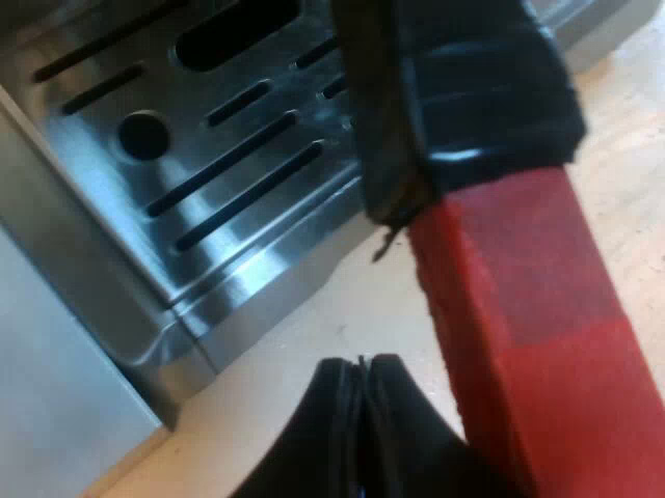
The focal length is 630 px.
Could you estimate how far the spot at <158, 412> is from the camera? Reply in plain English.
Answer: The estimated depth of the spot at <158, 412> from the camera is 239 mm.
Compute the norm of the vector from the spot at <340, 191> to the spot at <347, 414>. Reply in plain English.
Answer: The spot at <340, 191> and the spot at <347, 414> are 148 mm apart.
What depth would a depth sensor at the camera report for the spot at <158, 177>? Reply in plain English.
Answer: The spot at <158, 177> has a depth from the camera of 217 mm.
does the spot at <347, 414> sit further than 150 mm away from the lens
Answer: no
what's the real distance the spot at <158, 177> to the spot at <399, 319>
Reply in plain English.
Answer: A straight line from the spot at <158, 177> to the spot at <399, 319> would be 121 mm long.
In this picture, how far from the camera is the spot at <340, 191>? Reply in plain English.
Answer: Along the camera's viewing axis, the spot at <340, 191> is 232 mm out.
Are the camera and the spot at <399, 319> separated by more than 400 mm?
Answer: no
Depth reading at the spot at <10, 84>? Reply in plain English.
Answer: The depth of the spot at <10, 84> is 216 mm.
